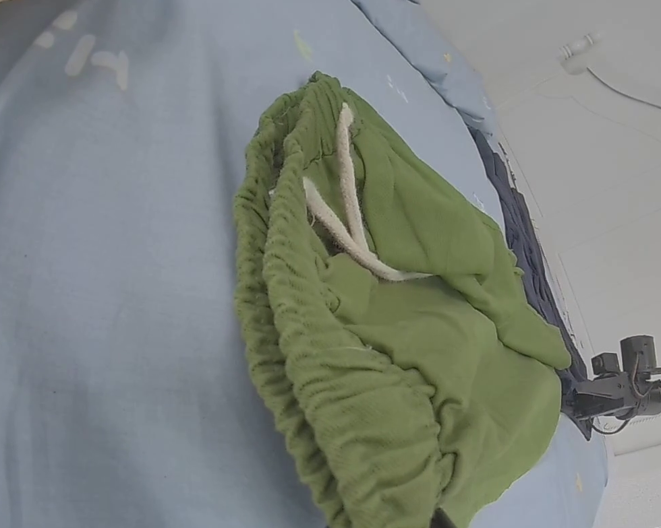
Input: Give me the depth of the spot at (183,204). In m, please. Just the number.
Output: 0.144
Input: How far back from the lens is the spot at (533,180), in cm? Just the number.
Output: 105.3
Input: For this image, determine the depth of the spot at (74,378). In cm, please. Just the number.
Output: 8.9
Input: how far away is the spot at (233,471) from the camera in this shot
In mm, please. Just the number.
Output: 107
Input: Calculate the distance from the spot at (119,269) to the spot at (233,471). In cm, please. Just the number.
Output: 7.9
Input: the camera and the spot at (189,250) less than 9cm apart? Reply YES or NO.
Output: NO.
